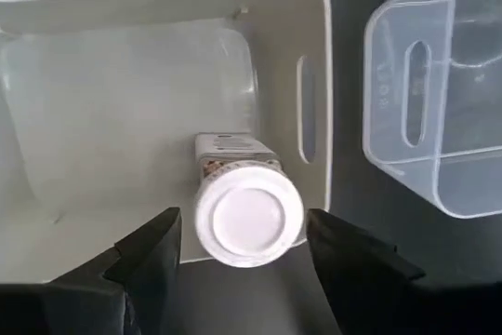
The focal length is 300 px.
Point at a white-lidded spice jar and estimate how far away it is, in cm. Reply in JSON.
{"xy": [249, 212], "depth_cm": 11.5}
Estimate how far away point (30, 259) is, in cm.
19.9
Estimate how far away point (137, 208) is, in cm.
22.6
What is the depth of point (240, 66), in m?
0.207
